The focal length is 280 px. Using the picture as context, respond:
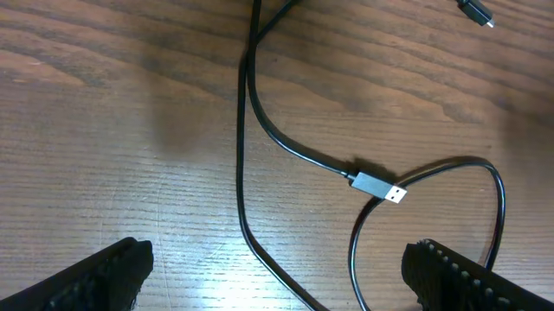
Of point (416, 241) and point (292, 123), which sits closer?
point (292, 123)

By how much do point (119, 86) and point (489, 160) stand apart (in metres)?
0.273

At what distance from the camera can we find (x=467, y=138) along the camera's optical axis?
216 mm

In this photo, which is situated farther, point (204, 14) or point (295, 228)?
point (295, 228)

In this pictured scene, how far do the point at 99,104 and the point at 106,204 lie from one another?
6.1 cm

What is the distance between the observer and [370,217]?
0.687ft

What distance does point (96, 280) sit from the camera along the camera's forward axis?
0.072 m

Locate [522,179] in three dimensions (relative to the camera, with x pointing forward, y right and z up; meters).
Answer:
(0.233, 0.204, -0.019)

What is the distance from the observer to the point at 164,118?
6.74 inches

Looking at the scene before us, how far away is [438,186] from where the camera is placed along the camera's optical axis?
217mm

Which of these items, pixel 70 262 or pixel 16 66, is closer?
pixel 16 66

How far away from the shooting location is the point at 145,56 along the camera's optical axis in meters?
0.164

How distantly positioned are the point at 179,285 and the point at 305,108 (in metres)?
0.146

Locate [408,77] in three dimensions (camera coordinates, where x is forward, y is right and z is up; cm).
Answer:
(19.9, 9.2, 5.6)

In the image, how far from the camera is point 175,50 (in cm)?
16.7

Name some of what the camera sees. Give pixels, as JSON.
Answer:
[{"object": "black cables", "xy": [240, 173]}]

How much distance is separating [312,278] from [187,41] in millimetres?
182

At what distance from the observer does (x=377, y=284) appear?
8.67 inches
